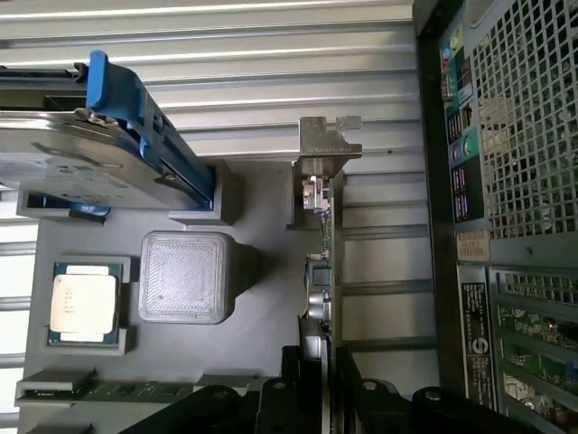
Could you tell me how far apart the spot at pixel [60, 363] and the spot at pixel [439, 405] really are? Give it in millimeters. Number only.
254
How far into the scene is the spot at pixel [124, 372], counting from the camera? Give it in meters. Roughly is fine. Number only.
0.24
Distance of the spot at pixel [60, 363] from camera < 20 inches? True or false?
True.
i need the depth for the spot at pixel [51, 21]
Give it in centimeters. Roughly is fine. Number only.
28
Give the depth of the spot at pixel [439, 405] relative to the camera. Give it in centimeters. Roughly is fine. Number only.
9
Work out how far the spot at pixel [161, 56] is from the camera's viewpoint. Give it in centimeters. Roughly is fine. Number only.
27
